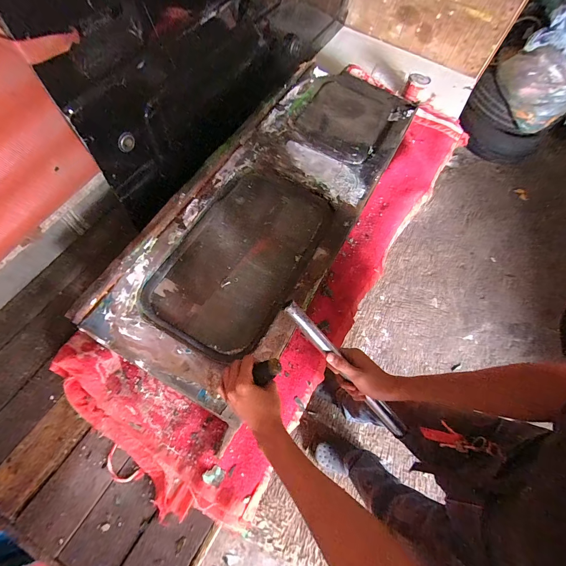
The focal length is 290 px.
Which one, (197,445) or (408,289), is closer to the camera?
(197,445)

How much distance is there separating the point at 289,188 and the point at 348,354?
43.3cm

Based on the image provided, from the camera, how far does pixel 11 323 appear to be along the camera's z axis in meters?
0.61

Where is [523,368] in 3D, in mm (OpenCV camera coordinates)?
(347, 123, 423)

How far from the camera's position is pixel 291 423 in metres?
0.60

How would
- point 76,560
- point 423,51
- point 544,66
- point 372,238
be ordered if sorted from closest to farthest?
point 76,560
point 372,238
point 423,51
point 544,66

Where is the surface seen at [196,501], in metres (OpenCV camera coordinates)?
(-0.151, 0.380, 0.510)

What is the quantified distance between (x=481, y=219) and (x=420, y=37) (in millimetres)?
1031

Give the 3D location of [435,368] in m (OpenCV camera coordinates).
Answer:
(0.679, 0.383, 1.309)

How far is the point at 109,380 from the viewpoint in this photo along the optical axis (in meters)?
0.57

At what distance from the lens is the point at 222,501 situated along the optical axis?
20.39 inches

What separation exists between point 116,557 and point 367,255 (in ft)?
2.54

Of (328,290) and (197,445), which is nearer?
(197,445)

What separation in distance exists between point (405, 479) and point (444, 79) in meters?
1.49

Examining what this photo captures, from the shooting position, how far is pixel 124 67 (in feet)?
1.59

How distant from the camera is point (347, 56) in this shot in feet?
3.59

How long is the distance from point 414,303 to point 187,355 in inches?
47.74

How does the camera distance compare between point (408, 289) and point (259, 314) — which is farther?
point (408, 289)

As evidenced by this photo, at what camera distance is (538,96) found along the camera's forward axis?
4.558 feet

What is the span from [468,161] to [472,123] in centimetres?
21.8

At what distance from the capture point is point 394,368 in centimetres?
129.6

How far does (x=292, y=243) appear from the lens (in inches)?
27.17

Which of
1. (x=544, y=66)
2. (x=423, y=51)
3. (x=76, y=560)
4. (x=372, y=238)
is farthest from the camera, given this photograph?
(x=544, y=66)
